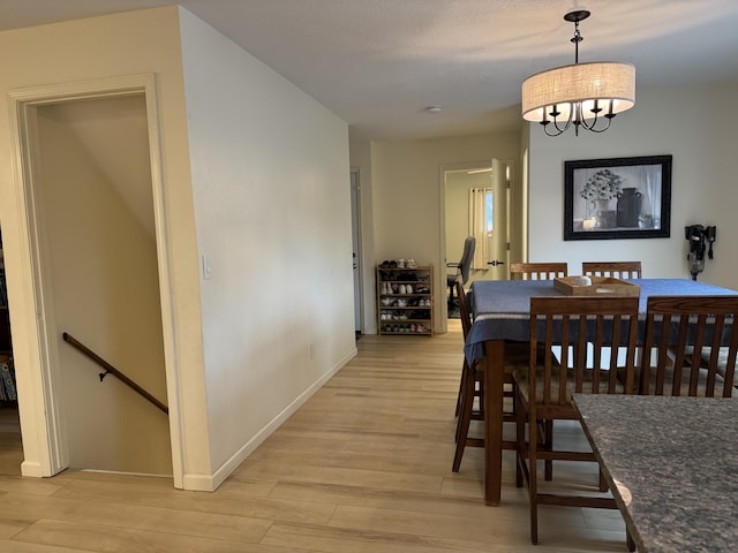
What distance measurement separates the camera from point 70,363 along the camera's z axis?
2.88 metres

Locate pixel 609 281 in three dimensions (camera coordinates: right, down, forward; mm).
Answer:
(1376, 30, 2764)

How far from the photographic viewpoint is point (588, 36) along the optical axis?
279cm

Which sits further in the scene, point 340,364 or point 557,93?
point 340,364

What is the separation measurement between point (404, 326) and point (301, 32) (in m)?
3.86

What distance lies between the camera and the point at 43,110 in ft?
8.50

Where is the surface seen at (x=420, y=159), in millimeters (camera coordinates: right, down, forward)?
(621, -1417, 5844)

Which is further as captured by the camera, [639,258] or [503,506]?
[639,258]

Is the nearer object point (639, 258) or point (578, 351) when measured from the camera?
point (578, 351)

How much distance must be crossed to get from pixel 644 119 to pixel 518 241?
1.87m

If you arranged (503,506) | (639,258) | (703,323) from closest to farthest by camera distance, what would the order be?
(703,323) → (503,506) → (639,258)

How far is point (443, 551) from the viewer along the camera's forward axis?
6.23 feet

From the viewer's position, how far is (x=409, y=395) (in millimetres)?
3703

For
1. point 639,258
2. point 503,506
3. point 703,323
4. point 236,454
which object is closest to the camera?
point 703,323

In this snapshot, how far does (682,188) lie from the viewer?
13.1 ft

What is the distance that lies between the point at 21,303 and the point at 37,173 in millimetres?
691

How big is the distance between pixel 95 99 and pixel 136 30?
44cm

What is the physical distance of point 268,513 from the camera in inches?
87.0

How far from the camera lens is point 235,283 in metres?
2.71

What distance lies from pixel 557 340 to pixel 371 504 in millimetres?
1134

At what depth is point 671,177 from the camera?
3992 millimetres

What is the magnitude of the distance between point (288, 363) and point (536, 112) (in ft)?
7.39

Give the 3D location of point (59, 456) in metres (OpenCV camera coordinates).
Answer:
(-1.71, 1.00, 2.67)
